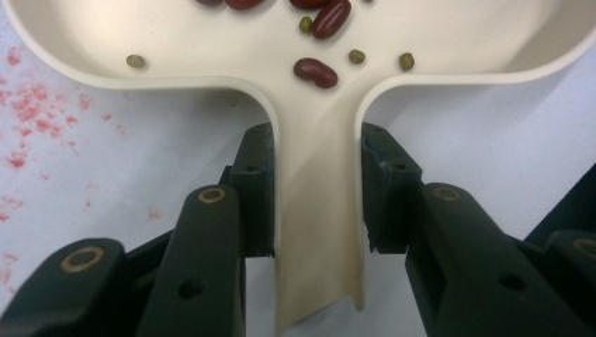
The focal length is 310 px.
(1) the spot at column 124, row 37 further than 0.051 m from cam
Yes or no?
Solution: yes
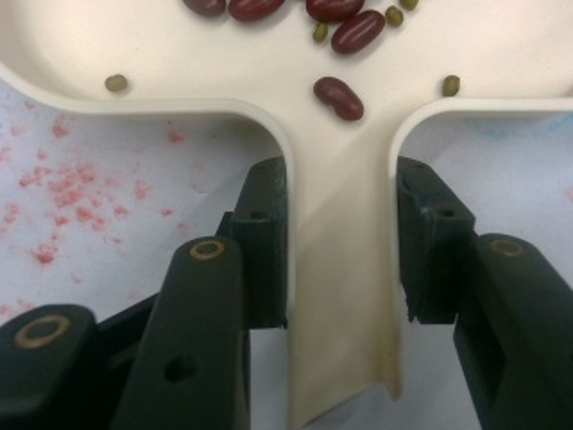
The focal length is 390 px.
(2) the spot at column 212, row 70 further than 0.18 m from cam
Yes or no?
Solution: no
